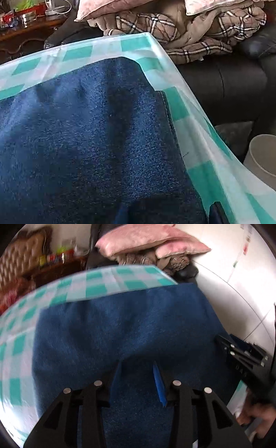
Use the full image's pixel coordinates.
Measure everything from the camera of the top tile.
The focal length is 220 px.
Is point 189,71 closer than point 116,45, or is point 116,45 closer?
point 116,45

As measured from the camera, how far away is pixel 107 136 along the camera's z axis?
136mm

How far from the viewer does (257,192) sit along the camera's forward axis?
22.2cm

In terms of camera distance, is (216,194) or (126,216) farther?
(216,194)

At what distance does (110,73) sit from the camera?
171mm

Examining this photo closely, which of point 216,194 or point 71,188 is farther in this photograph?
point 216,194

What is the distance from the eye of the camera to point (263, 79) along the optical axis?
666mm

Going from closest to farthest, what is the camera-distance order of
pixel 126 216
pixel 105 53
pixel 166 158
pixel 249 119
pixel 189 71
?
pixel 126 216 → pixel 166 158 → pixel 105 53 → pixel 189 71 → pixel 249 119

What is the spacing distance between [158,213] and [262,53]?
0.766 m

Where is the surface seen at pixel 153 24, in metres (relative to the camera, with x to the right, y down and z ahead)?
(0.040, -0.272, 0.633)

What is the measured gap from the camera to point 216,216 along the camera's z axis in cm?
8.7

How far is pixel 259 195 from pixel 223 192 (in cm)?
12.5

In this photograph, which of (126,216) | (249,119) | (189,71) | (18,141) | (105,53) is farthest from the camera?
(249,119)

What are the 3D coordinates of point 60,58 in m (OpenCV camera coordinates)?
(-0.148, -0.106, 0.391)

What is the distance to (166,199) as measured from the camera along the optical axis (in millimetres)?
104

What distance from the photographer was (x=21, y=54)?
961 mm

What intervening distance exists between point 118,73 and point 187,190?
105mm

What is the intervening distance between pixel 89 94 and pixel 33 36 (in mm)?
991

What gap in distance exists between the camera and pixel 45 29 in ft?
3.110

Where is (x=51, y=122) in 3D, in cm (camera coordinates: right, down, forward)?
(-6.3, 0.5, 15.1)

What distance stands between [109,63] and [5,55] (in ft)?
3.401

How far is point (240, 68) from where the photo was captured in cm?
66.5

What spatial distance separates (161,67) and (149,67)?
1.5cm
